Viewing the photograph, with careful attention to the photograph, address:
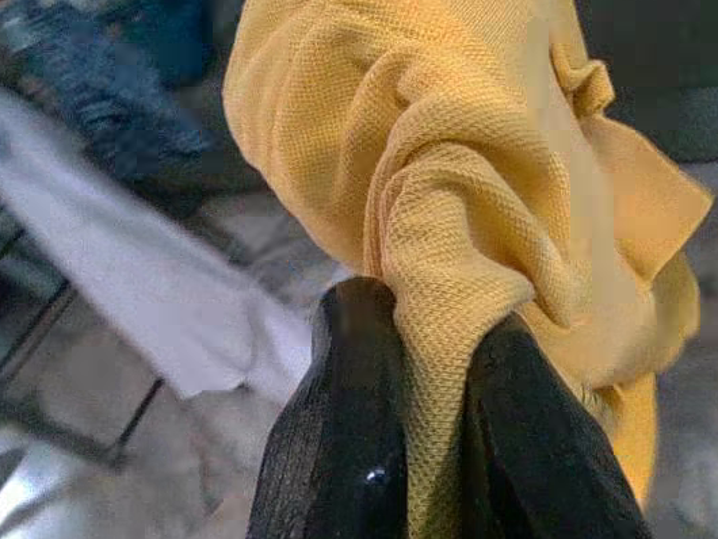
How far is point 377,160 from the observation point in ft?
0.355

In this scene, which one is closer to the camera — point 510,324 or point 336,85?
point 510,324

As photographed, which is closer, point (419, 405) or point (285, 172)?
point (419, 405)

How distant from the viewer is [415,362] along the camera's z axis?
69 millimetres

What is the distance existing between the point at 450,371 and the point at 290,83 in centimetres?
7.5

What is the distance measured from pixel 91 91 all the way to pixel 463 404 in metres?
0.768

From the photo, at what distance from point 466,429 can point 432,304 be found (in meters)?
0.016

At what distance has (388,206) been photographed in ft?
0.284

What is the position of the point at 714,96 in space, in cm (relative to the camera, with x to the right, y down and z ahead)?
(55.9, -27.2, 84.1)

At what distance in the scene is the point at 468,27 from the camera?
0.100 m

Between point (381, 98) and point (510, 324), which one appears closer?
point (510, 324)

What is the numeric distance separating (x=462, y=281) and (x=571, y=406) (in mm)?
21

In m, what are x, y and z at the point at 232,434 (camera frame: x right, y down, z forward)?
(-0.259, 0.337, 1.123)

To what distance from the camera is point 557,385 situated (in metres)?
0.064

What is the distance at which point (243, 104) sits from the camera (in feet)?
0.452

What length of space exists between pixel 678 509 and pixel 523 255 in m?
0.787

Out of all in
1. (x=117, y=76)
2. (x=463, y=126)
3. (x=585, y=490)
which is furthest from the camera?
(x=117, y=76)

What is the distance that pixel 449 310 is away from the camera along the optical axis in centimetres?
7.0

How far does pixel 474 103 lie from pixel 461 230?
2.1 centimetres

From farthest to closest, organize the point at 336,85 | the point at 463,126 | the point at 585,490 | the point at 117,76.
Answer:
the point at 117,76, the point at 336,85, the point at 463,126, the point at 585,490

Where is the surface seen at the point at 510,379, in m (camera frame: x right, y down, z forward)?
(0.018, 0.013, 0.064)

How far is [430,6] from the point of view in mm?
101

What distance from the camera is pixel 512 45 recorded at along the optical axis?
106 mm
